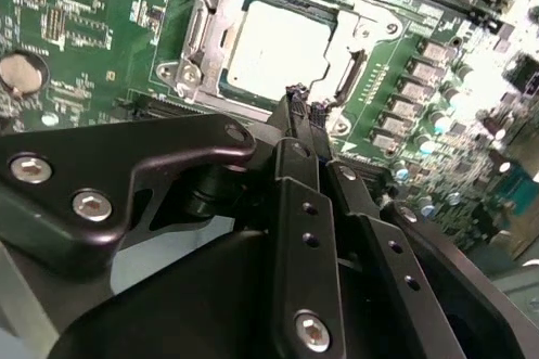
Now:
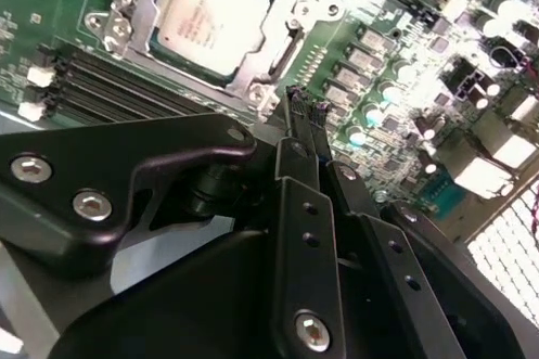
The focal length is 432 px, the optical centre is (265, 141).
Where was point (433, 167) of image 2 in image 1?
[507, 165]
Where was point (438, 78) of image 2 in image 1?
[503, 78]
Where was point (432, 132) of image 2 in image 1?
[503, 132]
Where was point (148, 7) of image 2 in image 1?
[215, 51]
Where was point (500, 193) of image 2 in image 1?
out of view
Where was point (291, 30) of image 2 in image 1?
[353, 54]
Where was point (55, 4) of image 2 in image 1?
[128, 61]
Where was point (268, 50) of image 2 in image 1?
[333, 75]
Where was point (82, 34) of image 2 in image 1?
[154, 83]
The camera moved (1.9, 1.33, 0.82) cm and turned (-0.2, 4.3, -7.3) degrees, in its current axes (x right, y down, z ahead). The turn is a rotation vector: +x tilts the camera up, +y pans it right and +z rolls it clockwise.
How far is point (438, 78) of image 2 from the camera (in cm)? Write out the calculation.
In image 1: (503, 78)
Lens distortion: small
Without the rotation = (503, 78) rotated by (0.2, -4.3, 7.3) degrees = (468, 106)
Shift in x = 468 − 438 = 30 px
Pixels from centre = 468 − 265 = 203 px
Depth = (focal length × move right − pixels from centre × move ahead) / shift = (432 × 1.9 − 203 × 0.82) / 30 = (820.8 − 166.46) / 30 = 654.34 / 30 = 21.8 cm
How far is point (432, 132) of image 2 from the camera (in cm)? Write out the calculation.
In image 1: (503, 132)
Lens distortion: small
Without the rotation = (503, 132) rotated by (0.2, -4.3, 7.3) degrees = (462, 158)
Shift in x = 462 − 432 = 30 px
Pixels from centre = 462 − 265 = 197 px
Depth = (focal length × move right − pixels from centre × move ahead) / shift = (432 × 1.9 − 197 × 0.82) / 30 = (820.8 − 161.54) / 30 = 659.26 / 30 = 22.0 cm
